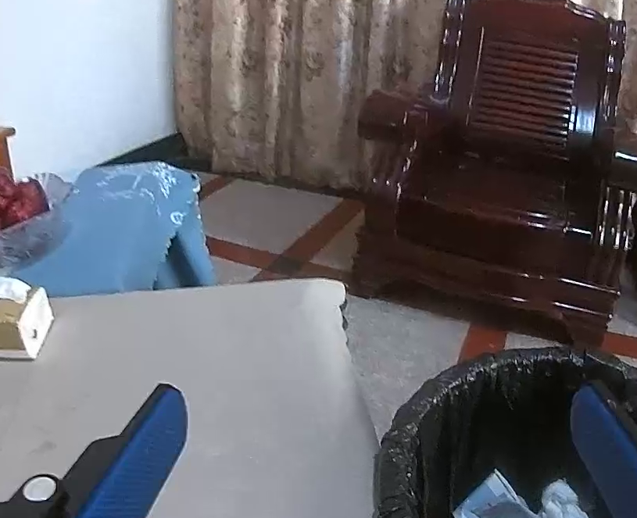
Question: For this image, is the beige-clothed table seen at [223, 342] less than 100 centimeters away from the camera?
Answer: yes

